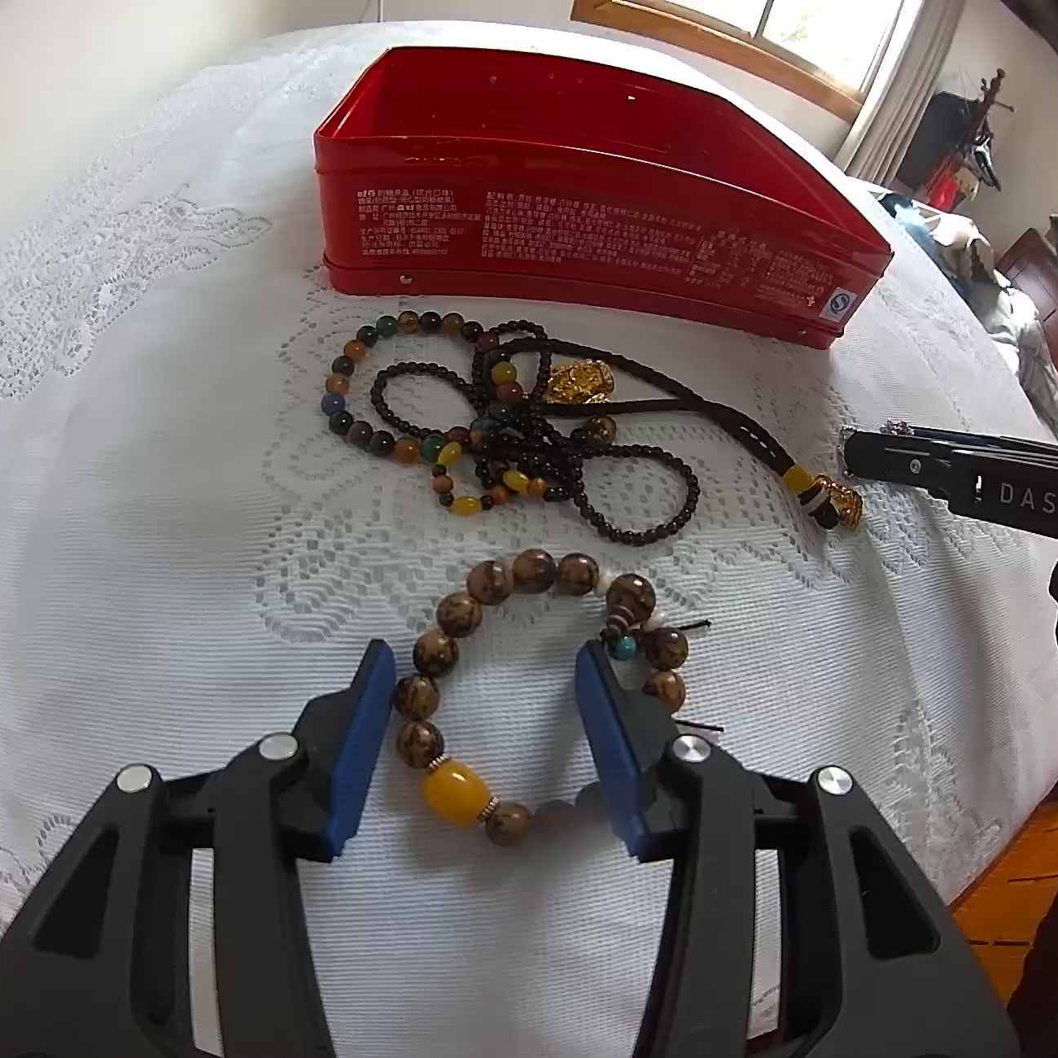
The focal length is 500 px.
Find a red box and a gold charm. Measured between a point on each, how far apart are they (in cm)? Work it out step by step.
Red box: pixel (471, 170), depth ≈ 13.1 cm
Gold charm: pixel (584, 380), depth ≈ 16.0 cm
Offset across the image ≈ 7.7 cm
Depth offset = 16.0 - 13.1 = 2.9 cm
Distance = √(offset across the image² + depth offset²) = √(7.7² + 2.9²) = 8.2 cm
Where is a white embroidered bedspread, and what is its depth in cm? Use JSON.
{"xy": [118, 545], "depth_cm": 12.6}
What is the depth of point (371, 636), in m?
0.123
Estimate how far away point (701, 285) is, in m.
0.173
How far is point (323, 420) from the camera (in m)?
0.151
